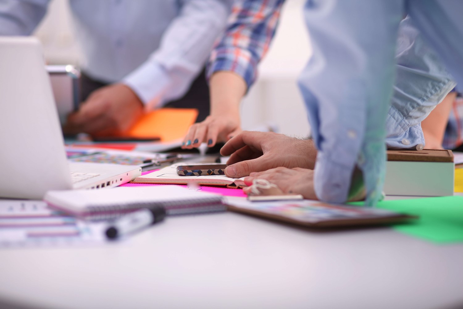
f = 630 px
object width the black marker pen at (135, 222):
2 cm
the spiral notebook at (132, 200)/the pink paper at (203, 188) closer to camera:
the spiral notebook
the black marker pen at (135, 222) camera depth:
67 cm
